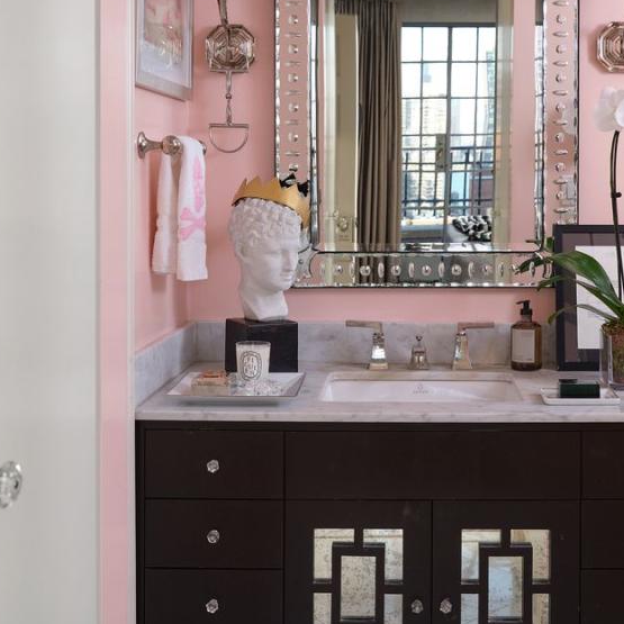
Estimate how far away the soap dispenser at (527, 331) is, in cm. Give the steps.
Endpoints: (526, 299), (526, 372)
Actual span ≈ 18.9 cm
Apparent span = 372 − 299 = 73 px
Focal length ≈ 990 px
Distance from the camera = focal length × actual span ÷ apparent span = 990 × 18.9 ÷ 73 = 256.3 cm
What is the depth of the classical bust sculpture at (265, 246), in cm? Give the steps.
Endpoints: (273, 177), (273, 320)
Actual span ≈ 35.0 cm
Apparent span = 320 − 177 = 143 px
Distance from the camera = focal length × actual span ÷ apparent span = 990 × 35.0 ÷ 143 = 242.3 cm
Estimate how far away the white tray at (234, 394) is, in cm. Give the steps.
Endpoints: (167, 390), (300, 390)
Actual span ≈ 30.0 cm
Apparent span = 300 − 167 = 133 px
Distance from the camera = focal length × actual span ÷ apparent span = 990 × 30.0 ÷ 133 = 223.3 cm
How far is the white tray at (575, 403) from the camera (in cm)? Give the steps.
Endpoints: (541, 400), (620, 399)
Actual span ≈ 17.9 cm
Apparent span = √((620 − 541)² + (400 − 399)²) = 79 px
Distance from the camera = focal length × actual span ÷ apparent span = 990 × 17.9 ÷ 79 = 224.3 cm
